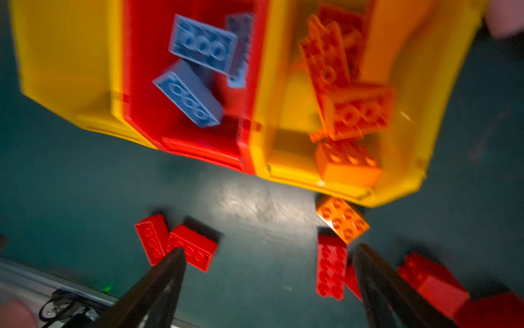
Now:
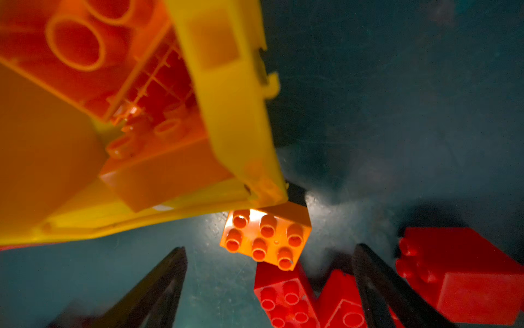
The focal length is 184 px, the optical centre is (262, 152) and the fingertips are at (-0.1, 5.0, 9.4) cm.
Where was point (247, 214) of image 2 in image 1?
[341, 203]
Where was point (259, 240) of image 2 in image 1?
[338, 219]
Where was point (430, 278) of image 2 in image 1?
[419, 277]
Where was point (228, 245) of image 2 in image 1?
[323, 214]
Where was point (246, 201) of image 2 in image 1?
[359, 197]
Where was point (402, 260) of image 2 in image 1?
[403, 266]
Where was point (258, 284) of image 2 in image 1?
[320, 242]
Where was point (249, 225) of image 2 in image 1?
[338, 209]
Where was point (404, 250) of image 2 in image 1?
[407, 261]
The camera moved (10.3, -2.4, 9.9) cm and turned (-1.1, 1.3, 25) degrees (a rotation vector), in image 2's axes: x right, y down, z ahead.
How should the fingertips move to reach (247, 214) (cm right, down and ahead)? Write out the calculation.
In image 1: (341, 203)
Lens distortion: small
Without the rotation = (341, 203) rotated by (1.1, -1.3, -25) degrees = (349, 162)
Shift in x = 349 - 247 = 102 px
Pixels from centre = 349 - 262 = 87 px
Depth = (focal length * move right - pixels from centre * move ahead) / shift = (184 * 10.3 - 87 * 9.9) / 102 = (1895.2 - 861.3) / 102 = 1033.9 / 102 = 10.1 cm
Right of the camera ~ -0.9 cm
Down from the camera ~ 3.2 cm
Offset = (right, down, depth) - fingertips = (-0.9, 3.2, 10.1) - (-0.1, 5.0, 9.4) = (-0.8, -1.8, 0.7) cm
Would the fingertips close on that exact spot? no
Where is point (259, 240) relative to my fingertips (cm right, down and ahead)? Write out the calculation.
In image 1: (338, 219)
Lens distortion: small
Without the rotation = (338, 219) rotated by (1.1, -1.3, -25) degrees = (353, 178)
Shift in x = 353 - 259 = 94 px
Pixels from centre = 353 - 262 = 91 px
Depth = (focal length * move right - pixels from centre * move ahead) / shift = (184 * 10.3 - 91 * 9.9) / 94 = (1895.2 - 900.9) / 94 = 994.3 / 94 = 10.6 cm
Right of the camera ~ -0.2 cm
Down from the camera ~ 4.8 cm
Offset = (right, down, depth) - fingertips = (-0.2, 4.8, 10.6) - (-0.1, 5.0, 9.4) = (-0.1, -0.2, 1.2) cm
Would the fingertips close on that exact spot? maybe
